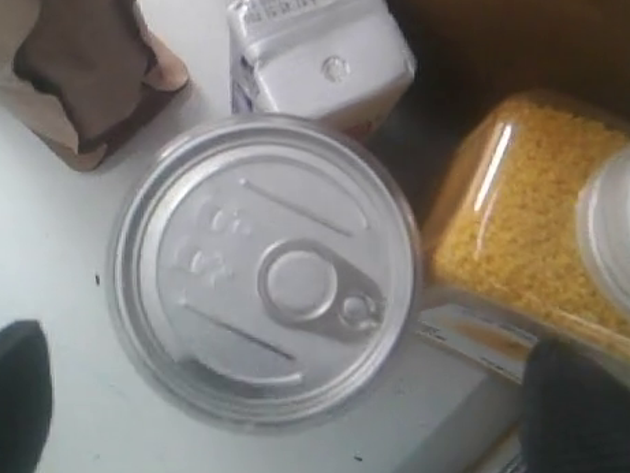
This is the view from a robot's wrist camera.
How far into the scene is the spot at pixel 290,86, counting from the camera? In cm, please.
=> 18.4 cm
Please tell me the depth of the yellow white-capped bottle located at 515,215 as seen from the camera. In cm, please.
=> 15.7 cm
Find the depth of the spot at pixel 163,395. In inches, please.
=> 5.9 in
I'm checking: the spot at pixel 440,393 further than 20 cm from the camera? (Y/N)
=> Y
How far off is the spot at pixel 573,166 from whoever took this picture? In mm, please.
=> 159 mm
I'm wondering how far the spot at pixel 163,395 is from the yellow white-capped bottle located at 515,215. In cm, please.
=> 8.9 cm
